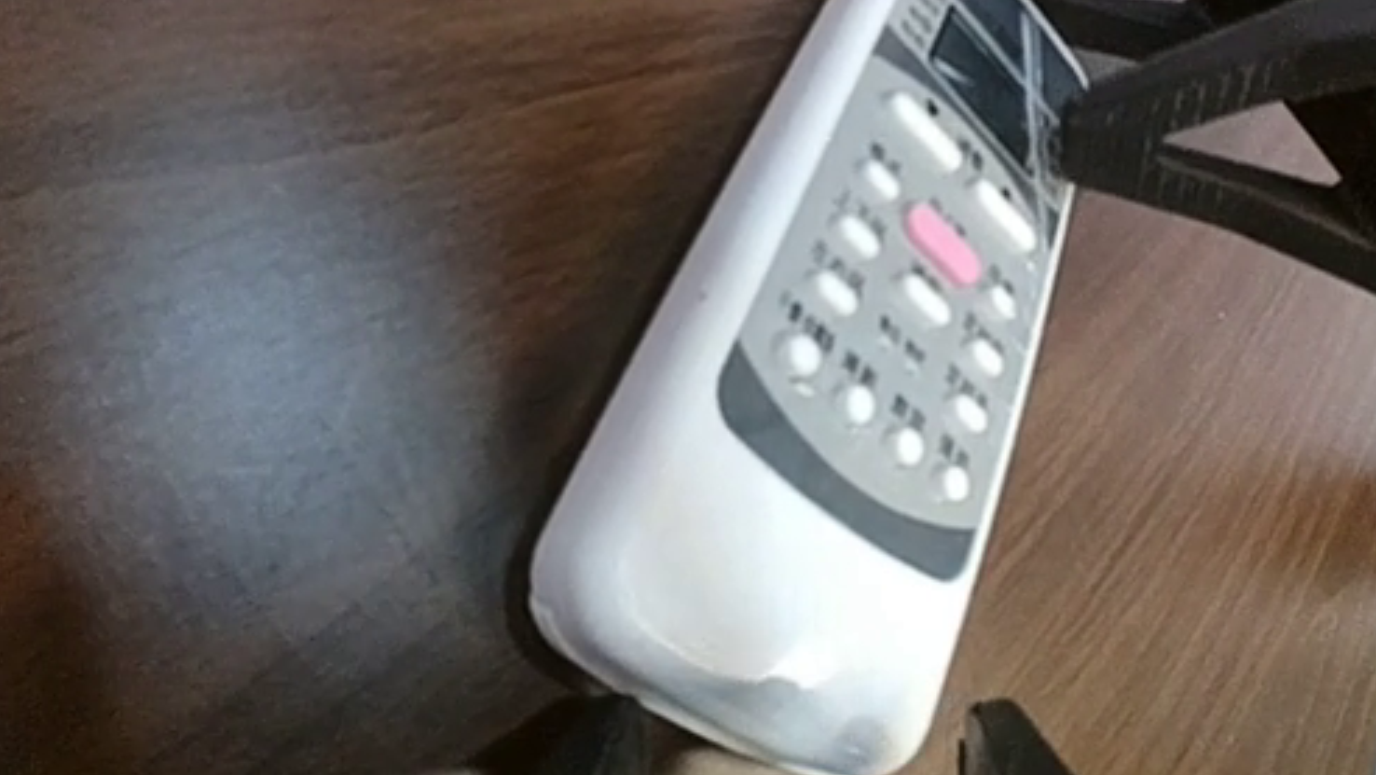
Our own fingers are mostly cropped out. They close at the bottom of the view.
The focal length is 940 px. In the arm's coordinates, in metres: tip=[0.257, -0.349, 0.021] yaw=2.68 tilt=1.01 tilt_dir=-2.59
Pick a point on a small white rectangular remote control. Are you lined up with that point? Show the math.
Small white rectangular remote control: at (764, 535)
Where the gripper would land if it went straight down: (803, 742)
Offset right in the picture ≈ -0.008 m
Offset up in the picture ≈ 0.023 m
Picture right, in the arm's axes = (cos(yaw), sin(yaw)) = (cos(2.68), sin(2.68)) = (-0.895, 0.445)
Picture up, in the arm's axes = (-sin(yaw), cos(yaw)) = (-0.445, -0.895)
Move = offset right · picture right + offset up · picture up = -0.008 · (-0.895, 0.445) + 0.023 · (-0.445, -0.895) = (-0.003, -0.024) m
Target = tip + move = (0.257, -0.349) + (-0.003, -0.024) = (0.254, -0.373) m
Length of the move = √((-0.003)² + (-0.024)²) = 0.024 m
Lined up (within 0.02 m)? 0.024 ≥ 0.02, so no
